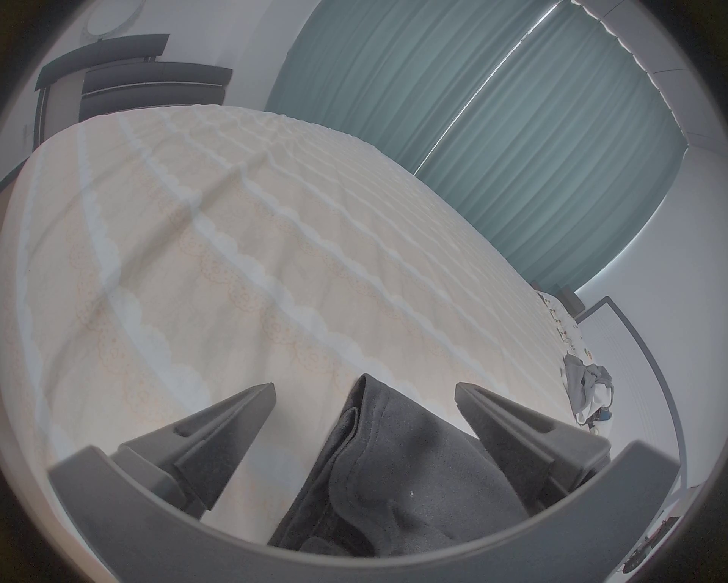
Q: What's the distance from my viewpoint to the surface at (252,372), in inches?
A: 3.5 in
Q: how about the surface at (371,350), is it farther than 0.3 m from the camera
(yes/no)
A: no
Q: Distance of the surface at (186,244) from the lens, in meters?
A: 0.103 m
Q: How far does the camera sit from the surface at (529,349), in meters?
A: 0.328 m
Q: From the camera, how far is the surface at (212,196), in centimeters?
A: 13.3 cm
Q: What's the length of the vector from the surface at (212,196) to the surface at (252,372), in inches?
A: 5.9 in
